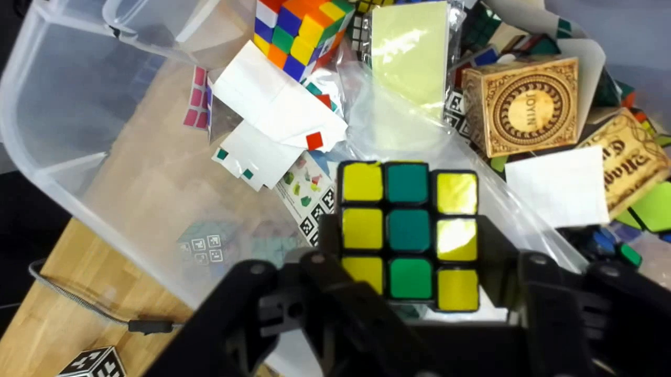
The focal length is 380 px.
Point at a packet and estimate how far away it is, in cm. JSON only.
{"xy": [411, 68], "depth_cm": 30.6}
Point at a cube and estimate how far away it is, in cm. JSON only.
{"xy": [409, 233], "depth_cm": 14.2}
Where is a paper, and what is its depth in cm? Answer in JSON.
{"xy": [555, 188], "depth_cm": 26.5}
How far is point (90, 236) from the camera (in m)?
0.53
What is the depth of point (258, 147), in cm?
33.3
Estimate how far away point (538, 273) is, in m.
0.12
